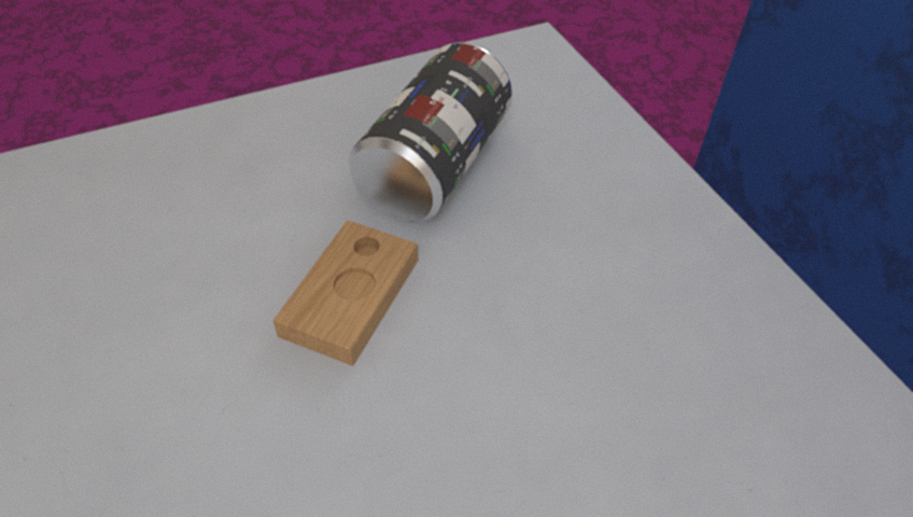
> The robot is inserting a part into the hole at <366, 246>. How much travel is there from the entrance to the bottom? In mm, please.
9 millimeters
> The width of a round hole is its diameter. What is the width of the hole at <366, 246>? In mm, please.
16 millimeters
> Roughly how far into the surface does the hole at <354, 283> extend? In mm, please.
4 millimeters
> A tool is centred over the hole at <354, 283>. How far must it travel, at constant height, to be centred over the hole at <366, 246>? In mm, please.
30 millimeters
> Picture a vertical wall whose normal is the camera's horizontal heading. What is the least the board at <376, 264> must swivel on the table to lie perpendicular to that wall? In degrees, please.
22 degrees
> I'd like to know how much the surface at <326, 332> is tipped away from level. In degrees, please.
0 degrees
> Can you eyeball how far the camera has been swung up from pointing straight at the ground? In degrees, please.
41 degrees
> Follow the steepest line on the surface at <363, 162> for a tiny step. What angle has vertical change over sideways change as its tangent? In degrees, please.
90 degrees
